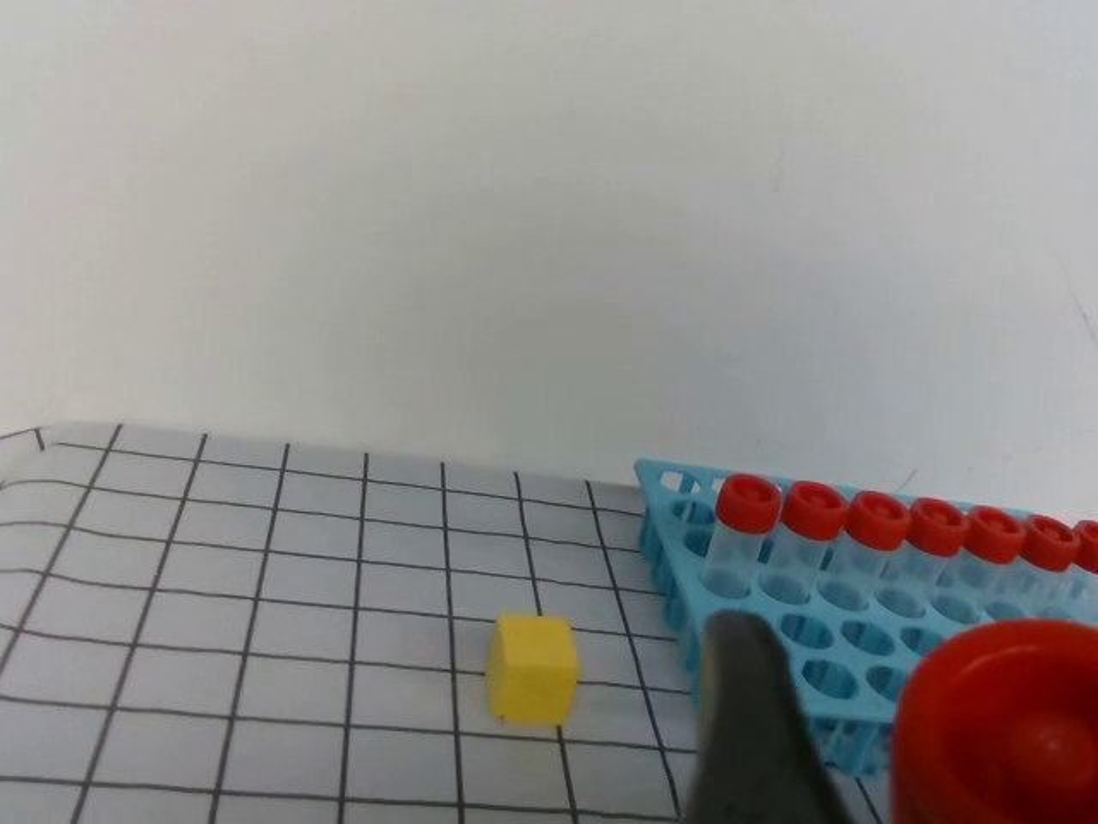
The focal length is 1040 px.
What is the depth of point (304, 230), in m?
0.605
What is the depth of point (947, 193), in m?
0.628
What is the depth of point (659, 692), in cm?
54.3
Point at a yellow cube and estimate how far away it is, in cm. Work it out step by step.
Location: (532, 673)
Endpoints: (528, 722), (536, 616)
Size in pixels = √((536 - 528)² + (722 - 616)²) = 106 px
Real size ≈ 5.0 cm
Depth = focal length · real size / size in pixels = 1040 · 5.0 / 106 = 49.1 cm
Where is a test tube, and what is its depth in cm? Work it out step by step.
Location: (748, 502)
Endpoints: (713, 527), (762, 543)
Size in pixels = √((762 - 713)² + (543 - 527)²) = 52 px
Real size ≈ 2.5 cm
Depth = focal length · real size / size in pixels = 1040 · 2.5 / 52 = 50.0 cm
